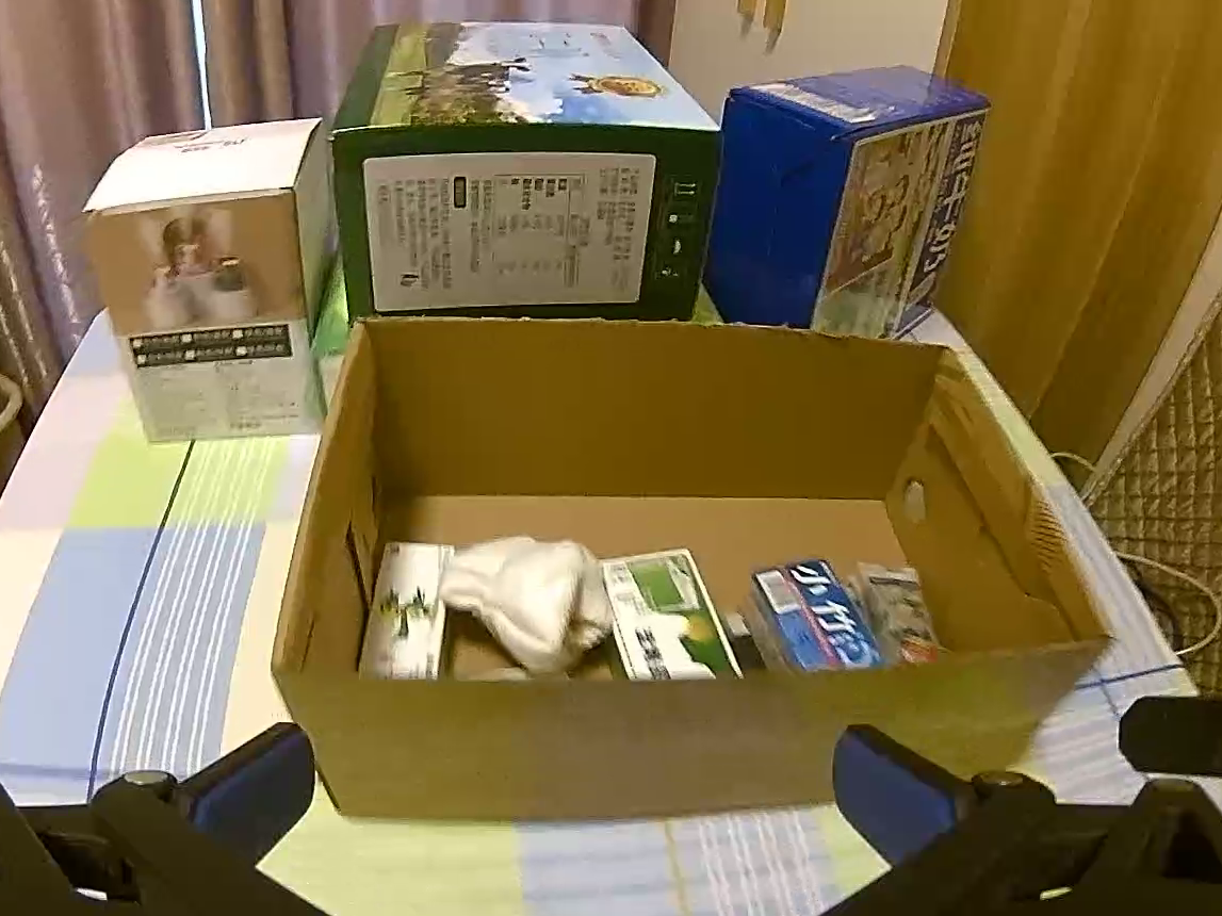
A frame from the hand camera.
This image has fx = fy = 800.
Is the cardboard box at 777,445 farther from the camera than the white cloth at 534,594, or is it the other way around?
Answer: the cardboard box
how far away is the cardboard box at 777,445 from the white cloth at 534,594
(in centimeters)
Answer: 19.6cm
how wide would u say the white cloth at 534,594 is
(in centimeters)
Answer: 8.0cm
